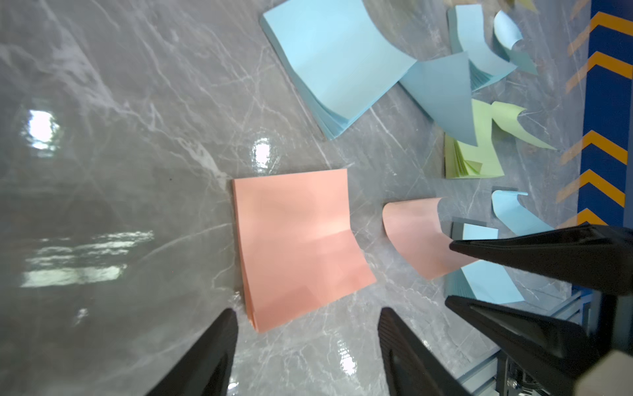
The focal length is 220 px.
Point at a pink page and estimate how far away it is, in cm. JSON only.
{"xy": [304, 264], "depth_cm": 13.4}
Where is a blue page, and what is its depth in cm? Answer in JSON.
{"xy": [515, 216], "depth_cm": 28.7}
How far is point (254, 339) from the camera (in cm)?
13.4
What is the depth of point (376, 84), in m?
0.145
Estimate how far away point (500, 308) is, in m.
0.161
